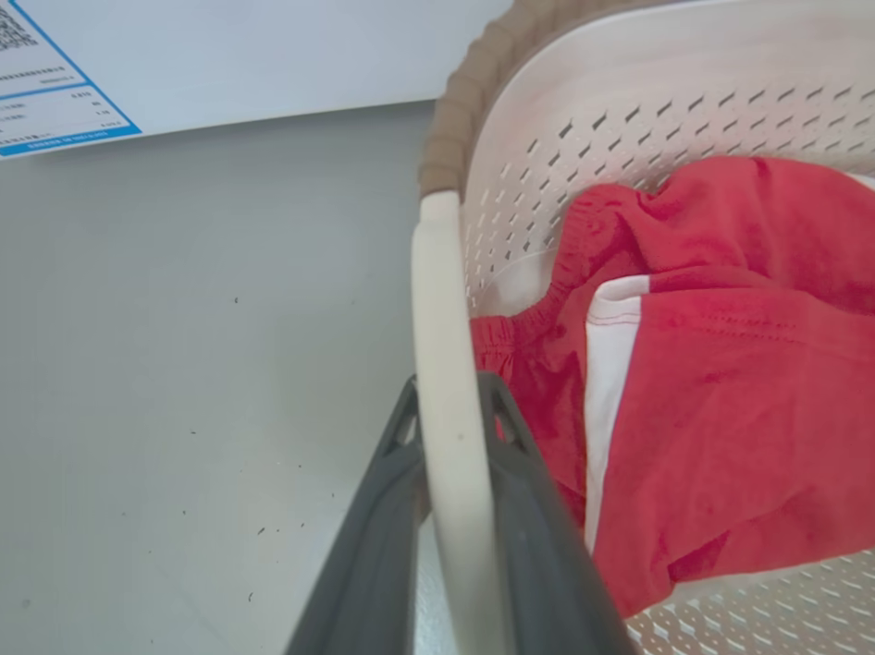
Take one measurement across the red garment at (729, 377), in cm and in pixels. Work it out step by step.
True size ≈ 15.5 cm
Opposite edges: (683, 168), (771, 569)
Apparent size = √((771 - 683)² + (569 - 168)²) = 411 px
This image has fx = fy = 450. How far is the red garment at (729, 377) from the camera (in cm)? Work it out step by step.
Depth = focal length · true size / apparent size = 450 · 15.5 / 411 = 17.0 cm
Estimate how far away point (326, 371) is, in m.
0.222
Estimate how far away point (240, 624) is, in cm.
20.4
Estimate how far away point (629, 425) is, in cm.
15.6
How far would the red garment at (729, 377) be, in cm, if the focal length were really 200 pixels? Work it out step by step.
Depth = focal length · true size / apparent size = 200 · 15.5 / 411 = 7.5 cm
